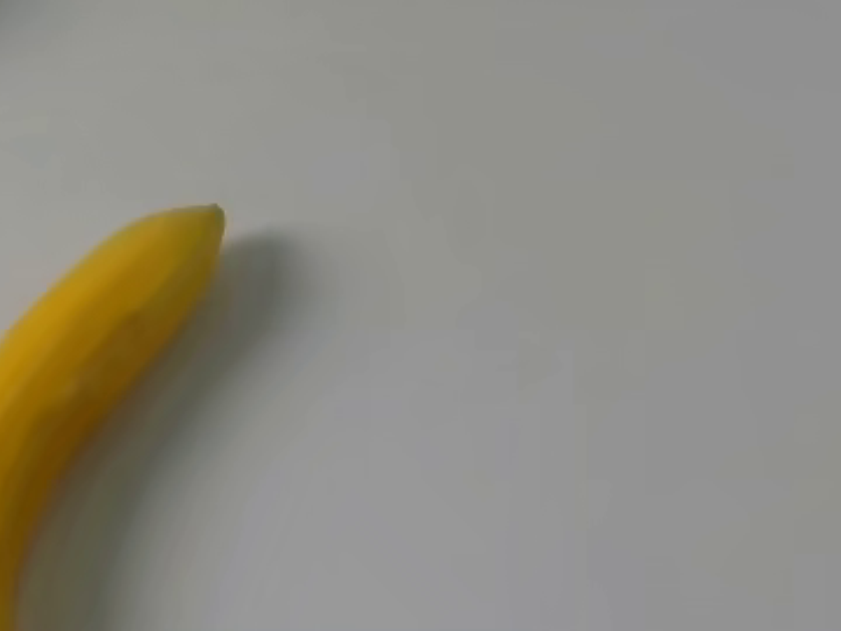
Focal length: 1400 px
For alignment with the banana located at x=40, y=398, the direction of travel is left.
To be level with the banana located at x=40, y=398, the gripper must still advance 0.234 m.
